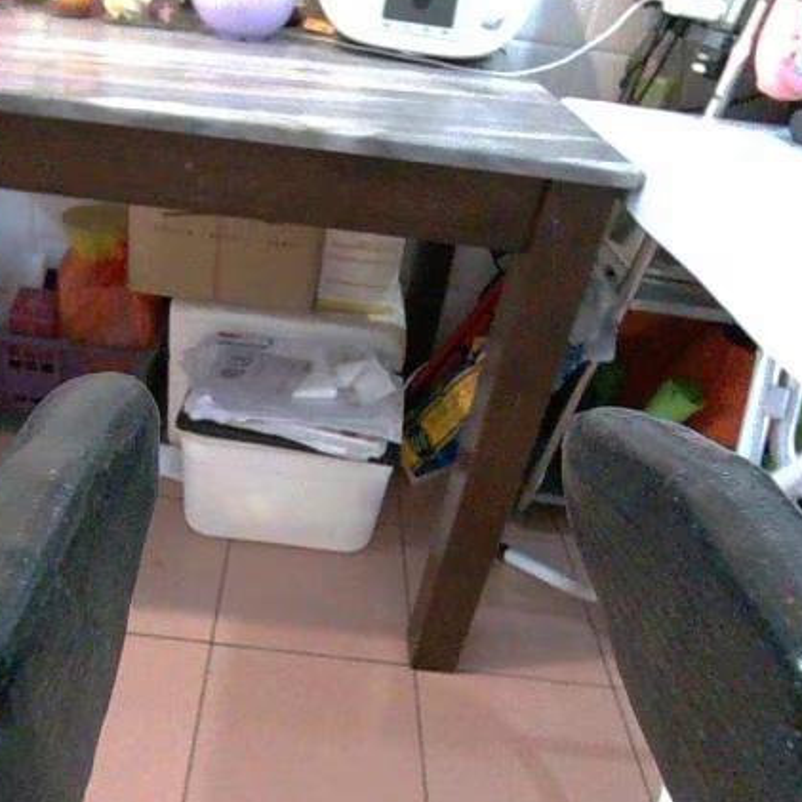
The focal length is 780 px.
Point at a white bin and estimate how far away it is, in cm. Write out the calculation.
Position in the image: (282, 460)
Endpoints: (182, 480), (377, 514)
Apparent size = sqrt((377 - 182)^2 + (514 - 480)^2) = 198 px
True size: about 29.0 cm
Distance from the camera = focal length * true size / apparent size = 780 * 29.0 / 198 = 114.2 cm
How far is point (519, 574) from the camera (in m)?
1.194
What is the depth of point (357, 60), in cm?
93.0
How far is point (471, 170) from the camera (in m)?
0.662
